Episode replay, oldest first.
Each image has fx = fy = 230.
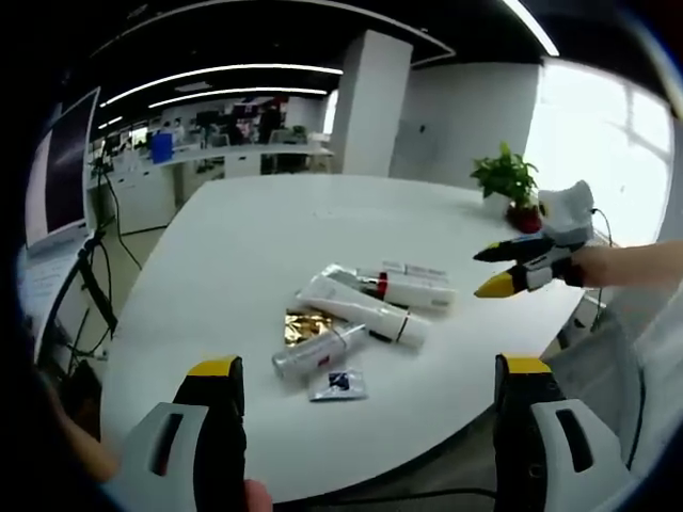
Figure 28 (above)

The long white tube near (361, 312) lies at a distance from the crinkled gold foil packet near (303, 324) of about 7.8 cm.
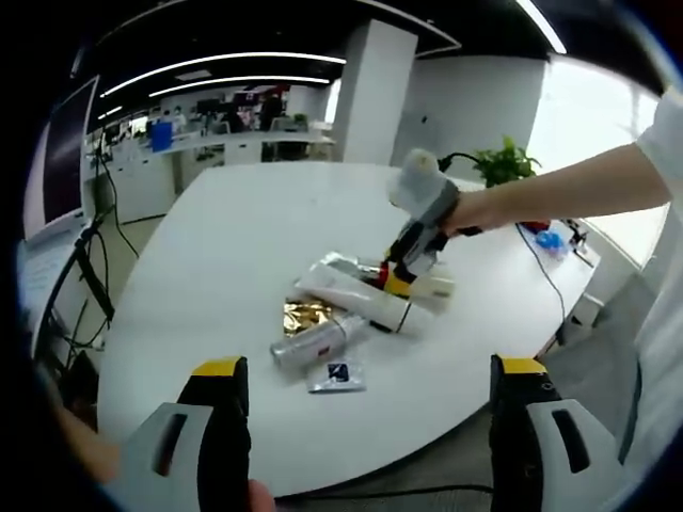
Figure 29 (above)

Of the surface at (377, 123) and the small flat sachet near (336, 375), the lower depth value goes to the small flat sachet near (336, 375).
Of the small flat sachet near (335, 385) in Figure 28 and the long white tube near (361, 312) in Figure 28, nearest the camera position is the small flat sachet.
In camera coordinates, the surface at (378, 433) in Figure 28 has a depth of 17.9 cm.
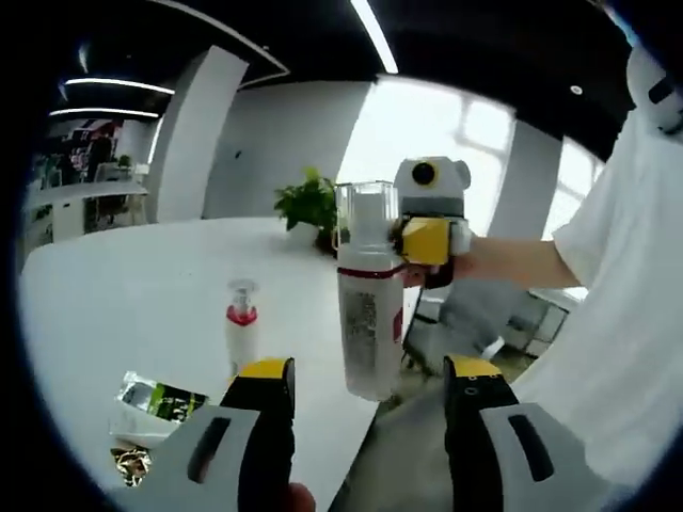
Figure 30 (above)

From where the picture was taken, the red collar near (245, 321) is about 26.0 cm away.
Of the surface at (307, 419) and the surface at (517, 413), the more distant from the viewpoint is the surface at (307, 419).
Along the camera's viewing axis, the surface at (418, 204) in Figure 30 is 21.3 cm out.
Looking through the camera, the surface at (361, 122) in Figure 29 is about 241.1 cm away.
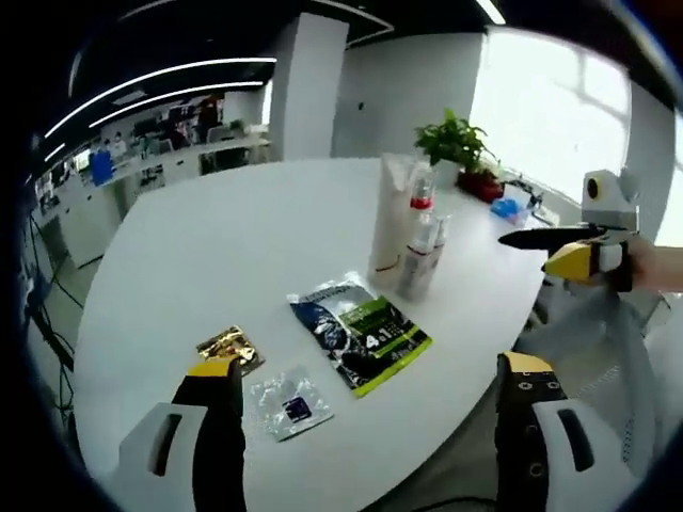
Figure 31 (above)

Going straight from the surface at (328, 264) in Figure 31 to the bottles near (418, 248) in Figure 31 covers 15.5 cm.
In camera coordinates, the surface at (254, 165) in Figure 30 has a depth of 257.7 cm.
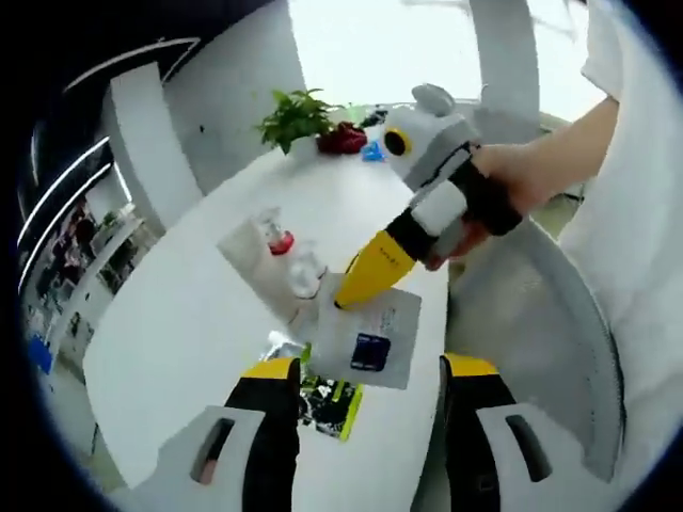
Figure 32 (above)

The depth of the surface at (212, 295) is 40.5 cm.
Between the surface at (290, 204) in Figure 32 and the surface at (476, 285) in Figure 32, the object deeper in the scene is the surface at (290, 204) in Figure 32.
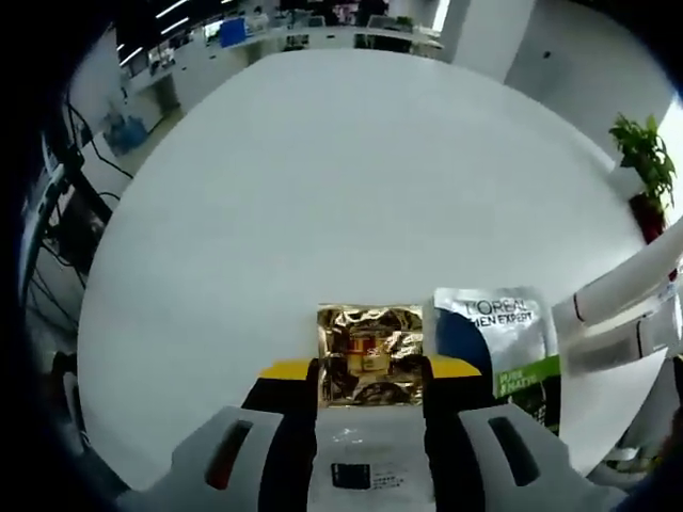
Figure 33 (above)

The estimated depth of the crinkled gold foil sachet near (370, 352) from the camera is 12.4 cm.
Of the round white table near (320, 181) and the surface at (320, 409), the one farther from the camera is the round white table near (320, 181).
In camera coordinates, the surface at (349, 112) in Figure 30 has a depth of 219.5 cm.
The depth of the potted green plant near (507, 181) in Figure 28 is 81.5 cm.
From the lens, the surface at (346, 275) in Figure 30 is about 10.4 cm away.
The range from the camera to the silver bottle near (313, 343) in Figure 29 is 22.1 cm.
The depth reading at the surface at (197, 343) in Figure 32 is 31.7 cm.
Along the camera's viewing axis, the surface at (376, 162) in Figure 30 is 223.0 cm out.
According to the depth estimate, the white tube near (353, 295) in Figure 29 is 29.6 cm from the camera.
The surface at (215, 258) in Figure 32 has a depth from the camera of 50.9 cm.
